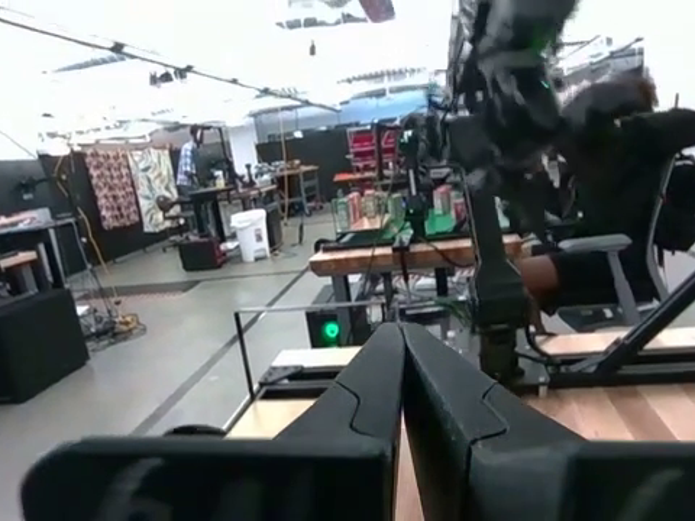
Pixel (281, 258): less than 40 feet from camera? Reply YES or NO.

YES

If I drew a straight line from pixel (223, 374) to pixel (281, 258), how long would it be?

9.0 feet

what depth is pixel (236, 217) at

18.0 feet

Estimate, in the real 3D scene, the distance from pixel (207, 349) to pixel (329, 258).

6.3 feet

What's the depth to pixel (242, 203)?

19.1 feet

Taking 7 feet as the threshold, is pixel (207, 349) beyond it from the camera? Reply YES or NO.

YES

Report the depth value at pixel (329, 258).

5.8 feet

